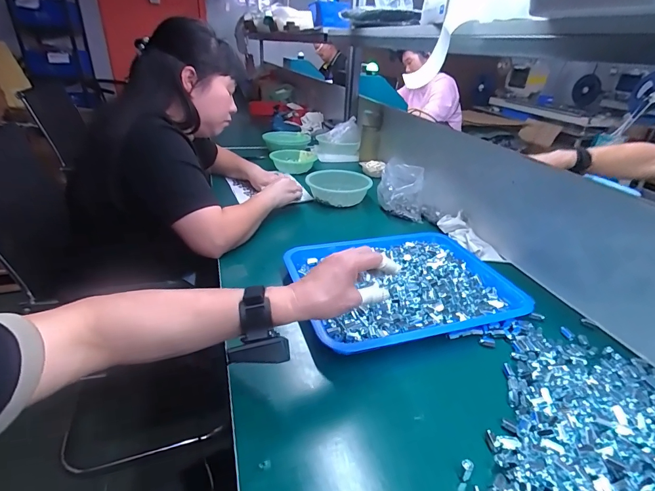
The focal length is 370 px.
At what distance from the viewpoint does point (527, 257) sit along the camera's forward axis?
2.544ft

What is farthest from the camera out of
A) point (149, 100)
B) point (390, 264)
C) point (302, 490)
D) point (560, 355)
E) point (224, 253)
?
point (149, 100)

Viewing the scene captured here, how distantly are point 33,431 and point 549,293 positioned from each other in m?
1.41

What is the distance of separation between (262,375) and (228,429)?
83.1cm

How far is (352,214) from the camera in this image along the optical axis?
3.420ft

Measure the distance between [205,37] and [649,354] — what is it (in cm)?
109.0

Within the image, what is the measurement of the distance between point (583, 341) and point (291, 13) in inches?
93.96

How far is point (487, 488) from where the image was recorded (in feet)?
1.26

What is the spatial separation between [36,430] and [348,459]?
1134mm

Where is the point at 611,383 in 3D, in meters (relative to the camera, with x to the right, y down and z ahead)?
(0.393, 0.191, 0.509)

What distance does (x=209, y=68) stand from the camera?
868 millimetres

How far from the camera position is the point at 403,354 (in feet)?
1.84

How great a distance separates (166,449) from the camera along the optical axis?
114.0cm

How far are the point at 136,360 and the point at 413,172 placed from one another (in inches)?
32.10

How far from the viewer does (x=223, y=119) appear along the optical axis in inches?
36.37

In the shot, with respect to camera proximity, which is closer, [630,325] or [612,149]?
[630,325]

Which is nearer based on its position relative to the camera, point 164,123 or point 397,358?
point 397,358

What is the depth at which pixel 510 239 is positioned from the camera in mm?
809

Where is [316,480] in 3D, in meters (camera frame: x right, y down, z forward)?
(-0.011, 0.246, 0.386)

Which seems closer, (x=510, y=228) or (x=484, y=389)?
(x=484, y=389)

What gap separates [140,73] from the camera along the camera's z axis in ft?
2.79

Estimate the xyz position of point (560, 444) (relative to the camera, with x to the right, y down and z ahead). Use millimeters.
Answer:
(261, 223, 412)

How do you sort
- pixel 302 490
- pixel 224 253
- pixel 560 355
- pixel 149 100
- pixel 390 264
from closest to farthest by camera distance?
1. pixel 302 490
2. pixel 390 264
3. pixel 560 355
4. pixel 224 253
5. pixel 149 100
